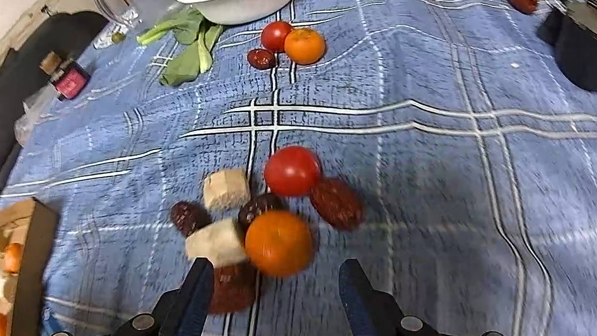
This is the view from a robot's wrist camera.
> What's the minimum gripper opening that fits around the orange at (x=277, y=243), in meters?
Around 0.034m
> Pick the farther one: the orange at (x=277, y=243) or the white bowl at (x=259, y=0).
The white bowl
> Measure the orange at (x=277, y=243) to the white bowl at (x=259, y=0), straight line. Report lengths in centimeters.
Around 24.3cm
